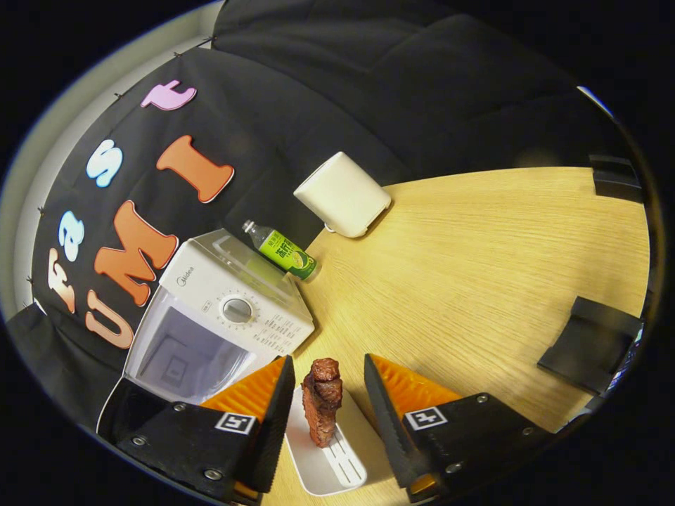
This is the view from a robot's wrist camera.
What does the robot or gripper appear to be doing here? The gripper seems to be reaching toward a brown, meat-like item, perhaps to pick it up or set it down.
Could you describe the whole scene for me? A light wooden table holds a white Midea microwave, a bottle with a green label, a white toaster-like appliance and a brown meat-like item on a white tray. Black cloth hangs behind the table, with colorful cutout letters on it. Two black and orange gripper jaws reach in from the bottom of the round fisheye view.
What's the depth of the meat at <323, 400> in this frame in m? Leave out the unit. 0.112
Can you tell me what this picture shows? It shows a wide-angle view of a wooden table with some kitchen items on it, seen past the two jaws of a gripper.
